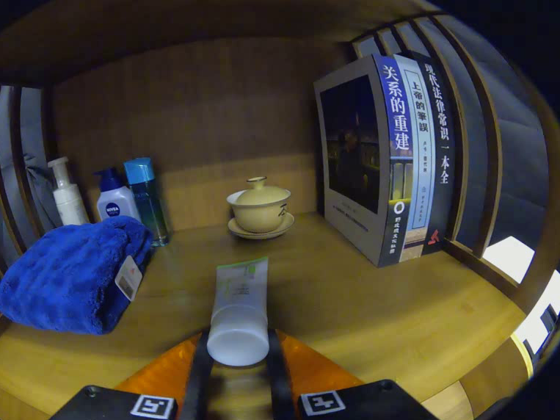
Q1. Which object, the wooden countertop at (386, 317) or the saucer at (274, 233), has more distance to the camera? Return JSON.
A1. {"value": "saucer"}

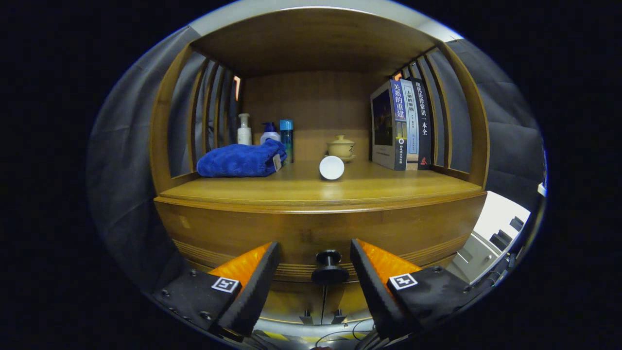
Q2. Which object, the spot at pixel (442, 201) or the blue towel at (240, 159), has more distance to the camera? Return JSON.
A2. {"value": "blue towel at (240, 159)"}

